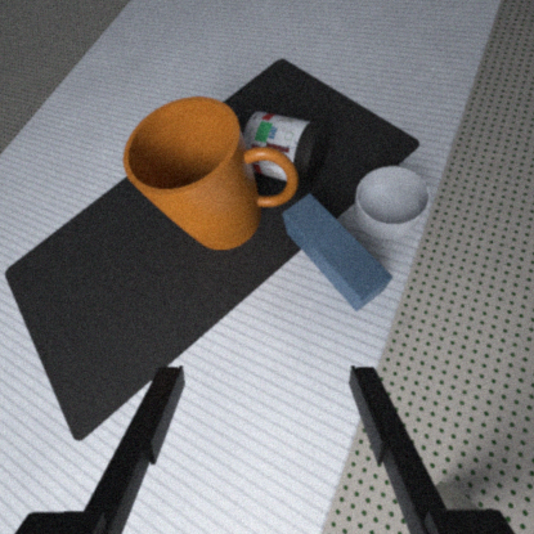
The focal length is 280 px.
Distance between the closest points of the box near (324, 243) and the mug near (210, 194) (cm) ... 1 cm
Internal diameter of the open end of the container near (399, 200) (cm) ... 6 cm
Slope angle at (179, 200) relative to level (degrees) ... 90 deg
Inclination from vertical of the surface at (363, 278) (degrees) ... 90 deg
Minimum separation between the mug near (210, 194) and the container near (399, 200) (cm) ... 6 cm
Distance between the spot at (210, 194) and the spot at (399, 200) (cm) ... 19 cm
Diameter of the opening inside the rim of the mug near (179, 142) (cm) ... 8 cm
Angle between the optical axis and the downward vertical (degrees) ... 24 deg
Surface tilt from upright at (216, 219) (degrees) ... 3 deg
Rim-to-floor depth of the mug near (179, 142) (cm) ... 10 cm
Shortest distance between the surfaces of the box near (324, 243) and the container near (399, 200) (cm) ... 3 cm
